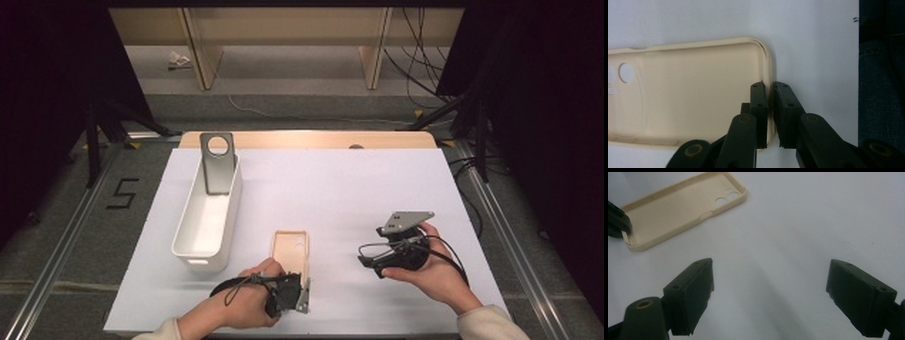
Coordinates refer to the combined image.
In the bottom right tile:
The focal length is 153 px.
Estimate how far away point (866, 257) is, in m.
0.180
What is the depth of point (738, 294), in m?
0.162
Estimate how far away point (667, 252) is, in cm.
18.5
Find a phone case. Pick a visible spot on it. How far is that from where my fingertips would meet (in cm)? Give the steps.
Where the fingertips would meet: at (768, 264), depth ≈ 11.2 cm
Phone case: at (681, 210), depth ≈ 21.4 cm
Ahead = object depth - fingertip depth = 21.4 - 11.2 = 10.2 cm
Right of the fingertips ≈ -11.5 cm
Down from the fingertips ≈ -7.0 cm
Distance = √(ahead² + right² + down²) = √(10.2² + (-11.5)² + (-7.0)²) = 16.9 cm
